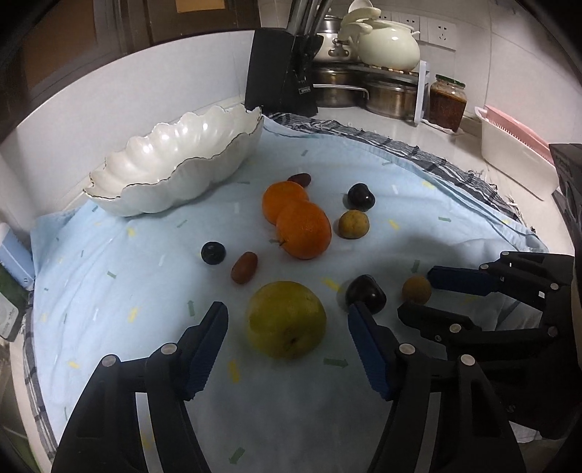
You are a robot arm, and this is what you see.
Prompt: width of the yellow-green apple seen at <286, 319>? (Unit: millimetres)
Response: around 44 mm

